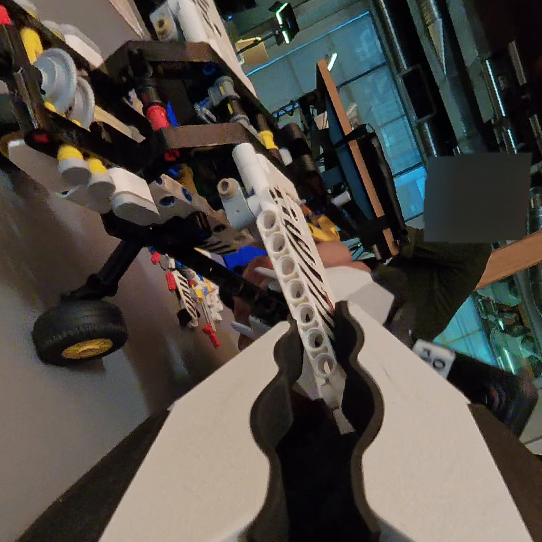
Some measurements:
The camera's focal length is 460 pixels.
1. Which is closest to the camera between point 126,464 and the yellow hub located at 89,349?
point 126,464
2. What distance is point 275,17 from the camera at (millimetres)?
4018 mm or so.
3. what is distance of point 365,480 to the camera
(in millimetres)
About 71 mm from the camera.
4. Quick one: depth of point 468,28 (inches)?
Estimated at 180.7 in.
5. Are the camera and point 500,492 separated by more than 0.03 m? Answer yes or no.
Yes.
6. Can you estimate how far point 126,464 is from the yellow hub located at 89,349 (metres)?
My estimate is 0.116 m.
